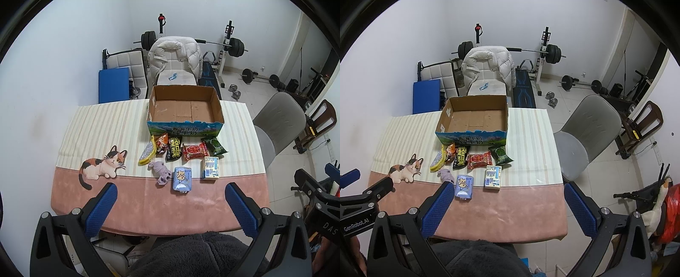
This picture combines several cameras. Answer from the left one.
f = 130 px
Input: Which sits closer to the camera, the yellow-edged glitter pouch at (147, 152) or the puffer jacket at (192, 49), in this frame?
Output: yellow-edged glitter pouch
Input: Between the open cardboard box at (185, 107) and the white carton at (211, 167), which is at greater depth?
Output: open cardboard box
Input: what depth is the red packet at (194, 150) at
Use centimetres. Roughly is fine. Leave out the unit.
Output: 57
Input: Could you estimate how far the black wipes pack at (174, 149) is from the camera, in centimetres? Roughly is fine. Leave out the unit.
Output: 58
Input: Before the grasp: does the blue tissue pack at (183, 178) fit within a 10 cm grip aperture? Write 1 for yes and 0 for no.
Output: 1
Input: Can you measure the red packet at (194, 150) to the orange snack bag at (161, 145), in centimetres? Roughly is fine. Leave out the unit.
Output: 15
